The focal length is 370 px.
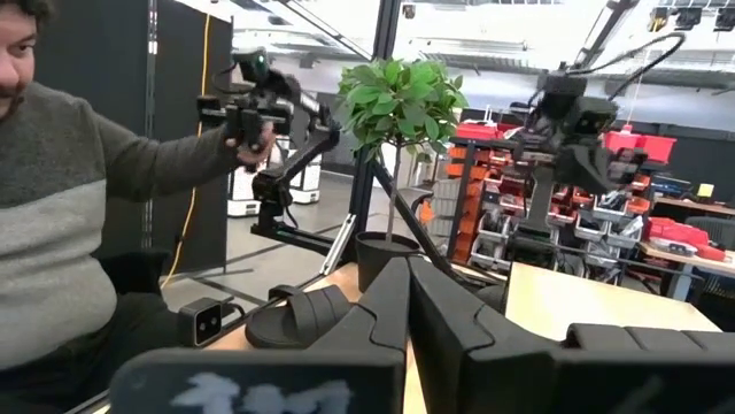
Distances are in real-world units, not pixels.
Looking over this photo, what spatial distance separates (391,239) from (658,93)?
4624mm

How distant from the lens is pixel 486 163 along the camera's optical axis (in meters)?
2.449

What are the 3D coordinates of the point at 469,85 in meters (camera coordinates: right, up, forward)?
(1.222, 1.487, 4.519)

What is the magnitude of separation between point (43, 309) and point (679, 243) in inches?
98.16

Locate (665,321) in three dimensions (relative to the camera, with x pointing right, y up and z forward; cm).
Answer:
(28.5, -10.9, 35.3)

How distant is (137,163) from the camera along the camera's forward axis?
27.88 inches

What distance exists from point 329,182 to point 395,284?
197.90 inches

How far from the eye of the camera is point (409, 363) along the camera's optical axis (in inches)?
18.52

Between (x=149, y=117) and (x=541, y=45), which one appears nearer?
(x=149, y=117)

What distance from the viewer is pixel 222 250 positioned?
262.9cm

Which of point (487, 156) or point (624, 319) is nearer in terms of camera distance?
point (624, 319)

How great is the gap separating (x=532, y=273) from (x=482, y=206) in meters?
1.982

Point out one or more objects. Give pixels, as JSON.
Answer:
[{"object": "person", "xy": [69, 231]}]

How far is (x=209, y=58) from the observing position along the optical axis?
2.273 metres

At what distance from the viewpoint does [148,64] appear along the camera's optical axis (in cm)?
200.8

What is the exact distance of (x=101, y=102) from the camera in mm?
1869

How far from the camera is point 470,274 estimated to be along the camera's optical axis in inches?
30.66

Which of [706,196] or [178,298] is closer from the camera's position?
[178,298]
